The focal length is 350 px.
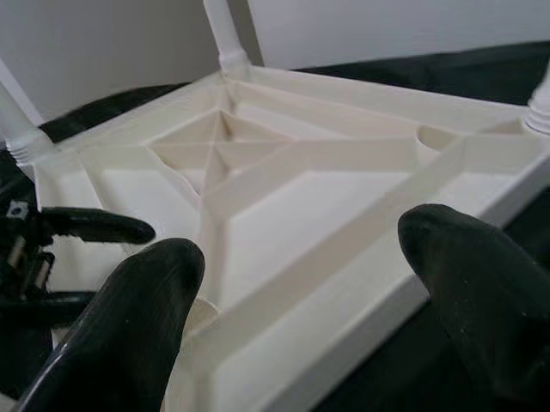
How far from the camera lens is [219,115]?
43.5cm

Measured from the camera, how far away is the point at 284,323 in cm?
16.5

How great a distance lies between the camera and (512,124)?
0.21 metres

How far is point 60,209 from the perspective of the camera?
23.7 centimetres

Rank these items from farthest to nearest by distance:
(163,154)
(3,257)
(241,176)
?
1. (163,154)
2. (241,176)
3. (3,257)

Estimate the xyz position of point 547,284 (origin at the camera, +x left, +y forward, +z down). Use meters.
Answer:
(-0.048, 0.061, 0.015)

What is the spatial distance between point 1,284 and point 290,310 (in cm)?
15.0

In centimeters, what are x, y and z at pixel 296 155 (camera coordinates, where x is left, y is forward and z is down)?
(-1.7, 27.1, -3.6)

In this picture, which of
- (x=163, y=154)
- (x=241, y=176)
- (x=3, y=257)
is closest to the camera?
(x=3, y=257)

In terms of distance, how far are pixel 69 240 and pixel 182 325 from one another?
22.4cm

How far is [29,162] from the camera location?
403mm

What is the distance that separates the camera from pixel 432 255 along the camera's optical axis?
8.5cm

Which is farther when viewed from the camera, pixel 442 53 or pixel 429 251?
pixel 442 53

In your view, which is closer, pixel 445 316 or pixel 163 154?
pixel 445 316

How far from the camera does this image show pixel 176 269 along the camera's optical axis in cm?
8.1

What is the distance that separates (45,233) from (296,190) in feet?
0.57

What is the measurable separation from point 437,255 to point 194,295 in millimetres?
64

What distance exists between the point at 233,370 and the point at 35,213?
17.1 centimetres

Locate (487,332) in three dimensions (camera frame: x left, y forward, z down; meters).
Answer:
(-0.040, 0.065, 0.025)

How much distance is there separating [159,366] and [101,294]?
0.062 ft

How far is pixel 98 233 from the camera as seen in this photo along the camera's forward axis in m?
0.23

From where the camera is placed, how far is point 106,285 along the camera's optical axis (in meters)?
0.07
